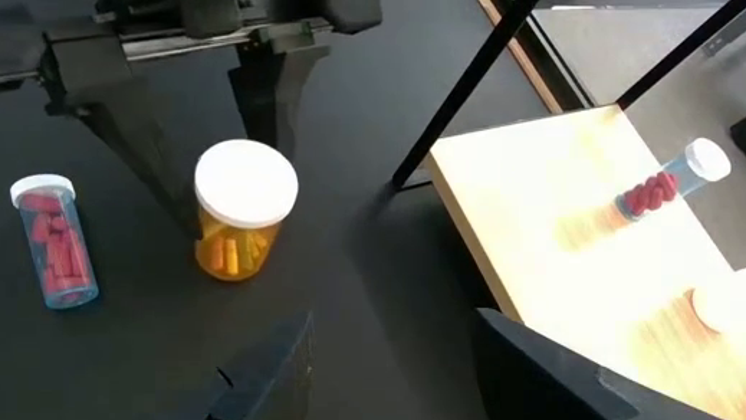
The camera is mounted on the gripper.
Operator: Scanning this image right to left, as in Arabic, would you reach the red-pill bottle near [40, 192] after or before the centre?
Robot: After.
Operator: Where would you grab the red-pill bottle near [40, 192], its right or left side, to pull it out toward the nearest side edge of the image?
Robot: Left.
